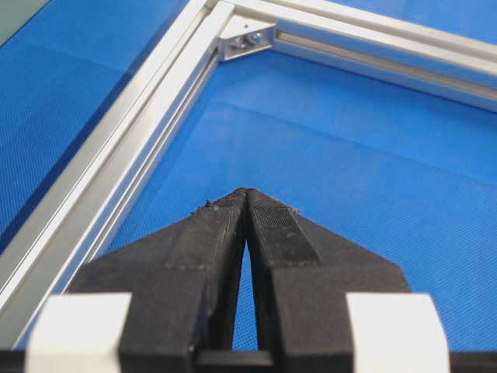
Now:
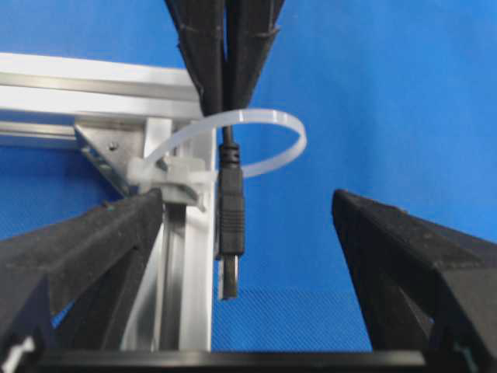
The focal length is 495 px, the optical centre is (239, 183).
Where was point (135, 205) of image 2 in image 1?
on the gripper
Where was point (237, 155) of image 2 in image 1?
out of view
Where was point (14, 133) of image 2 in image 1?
[478, 93]
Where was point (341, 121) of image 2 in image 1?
out of view
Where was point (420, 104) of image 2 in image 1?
out of view
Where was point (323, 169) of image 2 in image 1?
out of view
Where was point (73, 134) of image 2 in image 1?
out of view
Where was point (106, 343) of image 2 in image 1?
on the gripper
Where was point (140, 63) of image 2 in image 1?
out of view
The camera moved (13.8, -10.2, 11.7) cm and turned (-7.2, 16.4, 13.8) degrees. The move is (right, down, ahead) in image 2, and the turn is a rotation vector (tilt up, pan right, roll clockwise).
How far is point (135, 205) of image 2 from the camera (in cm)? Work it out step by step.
Same point in image 1: it moves with the camera, so can't triangulate
Depth ≈ 13.0 cm
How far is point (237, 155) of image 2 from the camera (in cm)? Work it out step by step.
Same point in image 1: out of view, so can't triangulate
Depth ≈ 16.2 cm
